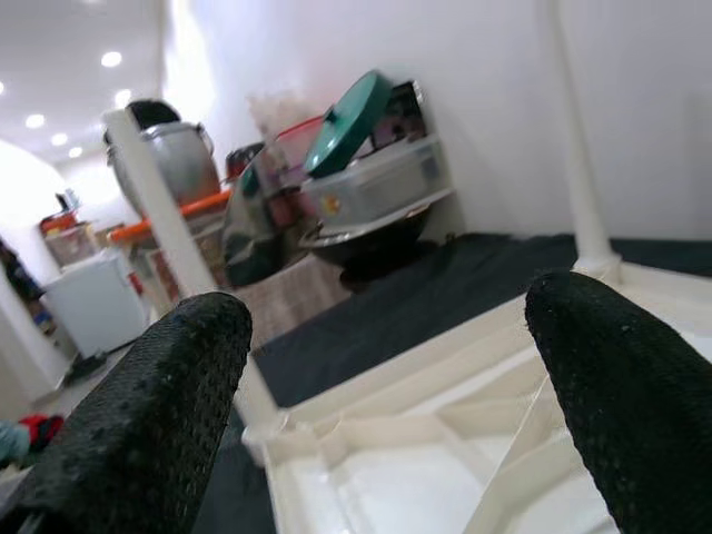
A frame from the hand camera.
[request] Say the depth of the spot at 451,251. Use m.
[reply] 0.881
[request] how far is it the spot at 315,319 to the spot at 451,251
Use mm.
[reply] 295
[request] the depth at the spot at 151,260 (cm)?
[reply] 112.7
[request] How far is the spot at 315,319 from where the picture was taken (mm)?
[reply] 811
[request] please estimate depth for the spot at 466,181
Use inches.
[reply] 37.3
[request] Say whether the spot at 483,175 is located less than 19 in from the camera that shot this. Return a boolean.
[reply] false
